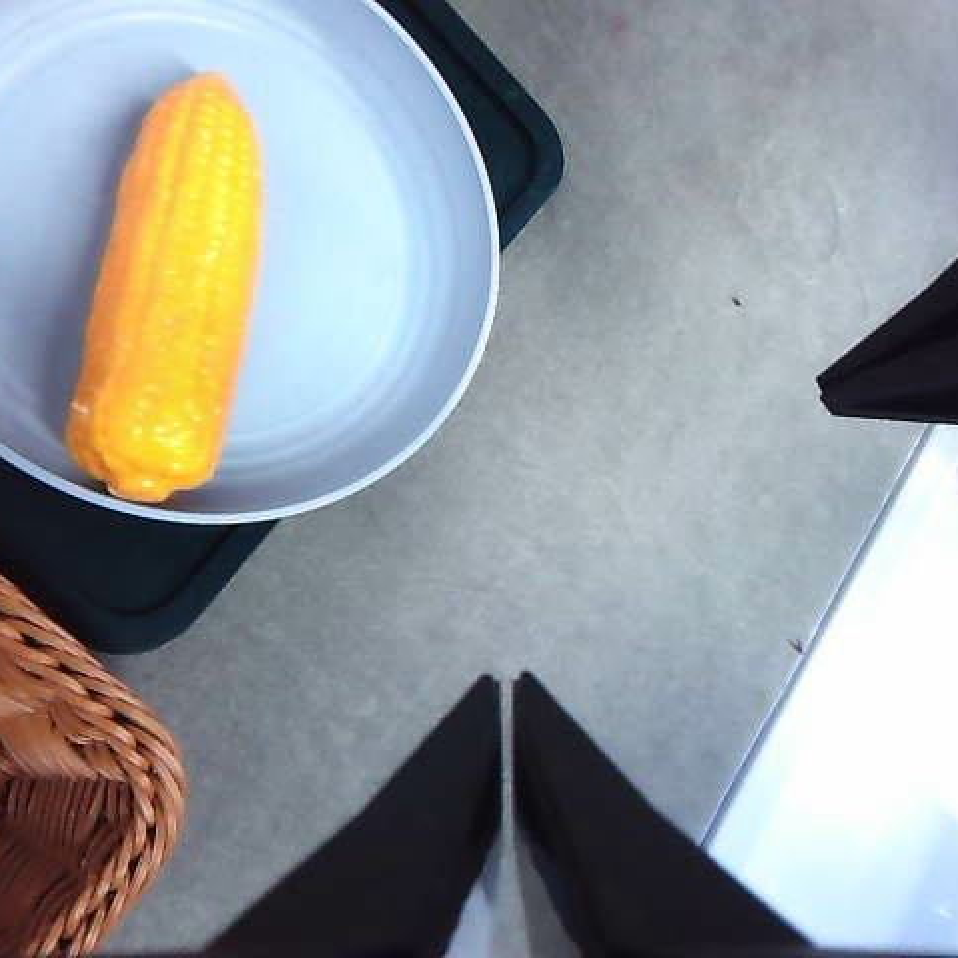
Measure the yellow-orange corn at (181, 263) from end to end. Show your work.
Actual size ≈ 14.1 cm
Edges: (132, 497), (221, 73)
Apparent size = √((221 − 132)² + (497 − 73)²) = 433 px
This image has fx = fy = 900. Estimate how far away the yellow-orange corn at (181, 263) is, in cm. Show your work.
Depth = focal length × actual size / apparent size = 900 × 14.1 / 433 = 29.3 cm
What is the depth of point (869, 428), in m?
0.459
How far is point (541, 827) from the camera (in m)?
0.091
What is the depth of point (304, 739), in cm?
32.6
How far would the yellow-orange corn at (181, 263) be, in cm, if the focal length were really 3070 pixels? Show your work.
Depth = focal length × actual size / apparent size = 3070 × 14.1 / 433 = 100.0 cm
